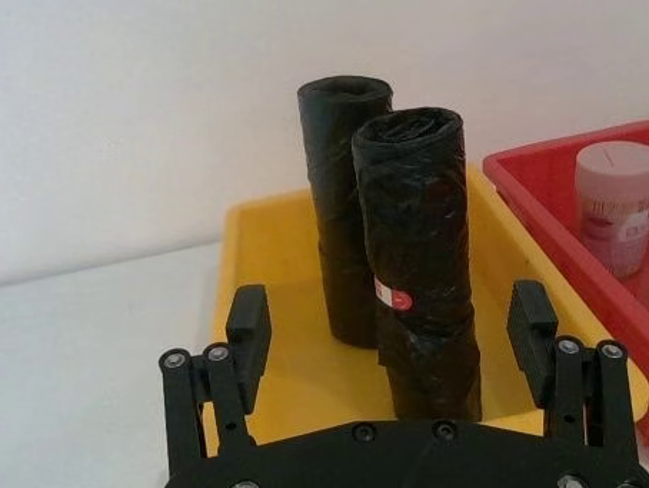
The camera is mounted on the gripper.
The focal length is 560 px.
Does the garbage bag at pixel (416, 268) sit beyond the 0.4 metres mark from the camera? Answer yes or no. no
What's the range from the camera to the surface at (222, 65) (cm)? 42.6 centimetres
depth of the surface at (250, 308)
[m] 0.168 metres
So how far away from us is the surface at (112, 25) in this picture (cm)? 40.1 centimetres
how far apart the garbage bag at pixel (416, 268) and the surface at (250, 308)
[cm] 9.6 centimetres
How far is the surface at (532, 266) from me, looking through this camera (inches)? 12.0 inches
